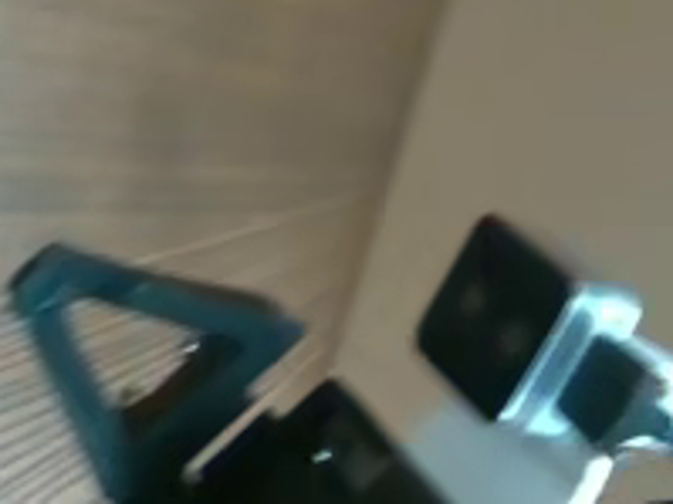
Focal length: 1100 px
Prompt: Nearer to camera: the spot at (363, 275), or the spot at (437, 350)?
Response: the spot at (437, 350)

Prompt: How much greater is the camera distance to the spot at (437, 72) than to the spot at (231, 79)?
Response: 14.0 inches

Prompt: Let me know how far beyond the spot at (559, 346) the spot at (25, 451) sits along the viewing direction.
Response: 6.9 inches

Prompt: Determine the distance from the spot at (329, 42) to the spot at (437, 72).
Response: 10.3 inches

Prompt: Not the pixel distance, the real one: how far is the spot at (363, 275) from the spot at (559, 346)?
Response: 24.8 inches

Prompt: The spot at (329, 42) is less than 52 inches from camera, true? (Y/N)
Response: Y

